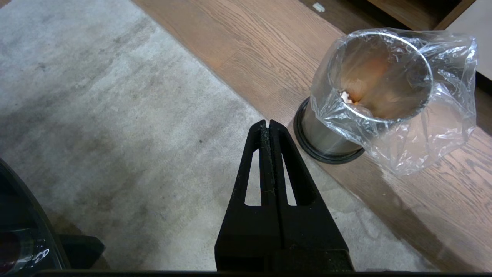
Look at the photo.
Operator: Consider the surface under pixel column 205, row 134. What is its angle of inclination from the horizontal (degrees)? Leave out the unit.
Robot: 0
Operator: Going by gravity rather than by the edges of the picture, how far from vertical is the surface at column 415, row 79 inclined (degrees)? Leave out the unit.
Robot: 12
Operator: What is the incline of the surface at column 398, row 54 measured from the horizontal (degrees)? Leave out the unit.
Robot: 77
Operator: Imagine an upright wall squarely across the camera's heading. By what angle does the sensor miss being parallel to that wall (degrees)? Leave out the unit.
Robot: 72
